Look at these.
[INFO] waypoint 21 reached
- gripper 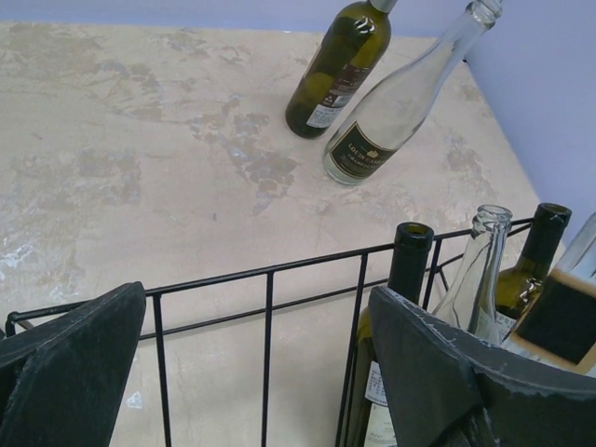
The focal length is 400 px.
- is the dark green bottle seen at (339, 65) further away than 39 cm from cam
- Yes.
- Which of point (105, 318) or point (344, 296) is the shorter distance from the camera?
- Point (105, 318).
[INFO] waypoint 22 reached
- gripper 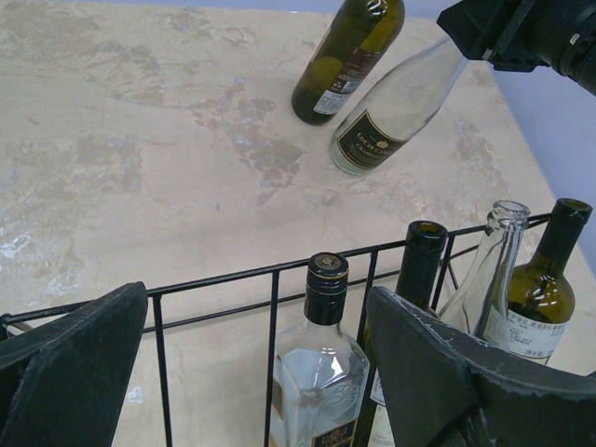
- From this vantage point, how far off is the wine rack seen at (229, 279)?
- 26.8 cm.
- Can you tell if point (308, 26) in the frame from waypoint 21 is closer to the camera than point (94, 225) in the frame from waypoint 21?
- No.
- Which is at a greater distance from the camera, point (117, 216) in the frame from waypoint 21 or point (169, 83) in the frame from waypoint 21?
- Point (169, 83) in the frame from waypoint 21.
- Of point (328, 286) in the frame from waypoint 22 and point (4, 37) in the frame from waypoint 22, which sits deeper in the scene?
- Point (4, 37) in the frame from waypoint 22.
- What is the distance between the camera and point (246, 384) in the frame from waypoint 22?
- 44.8 cm.
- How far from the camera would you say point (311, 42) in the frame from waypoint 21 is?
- 73.0 cm.
